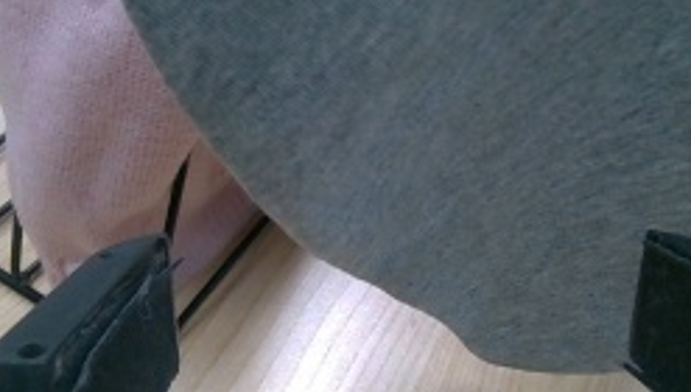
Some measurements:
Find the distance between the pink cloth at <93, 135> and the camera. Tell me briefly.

The pink cloth at <93, 135> lies at roughly 15.6 centimeters from the camera.

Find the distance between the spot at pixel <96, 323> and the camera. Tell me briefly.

The spot at pixel <96, 323> lies at roughly 7.4 centimeters from the camera.

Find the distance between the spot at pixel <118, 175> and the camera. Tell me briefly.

The spot at pixel <118, 175> lies at roughly 16.6 centimeters from the camera.

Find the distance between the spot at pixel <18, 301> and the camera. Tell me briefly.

The spot at pixel <18, 301> lies at roughly 23.2 centimeters from the camera.

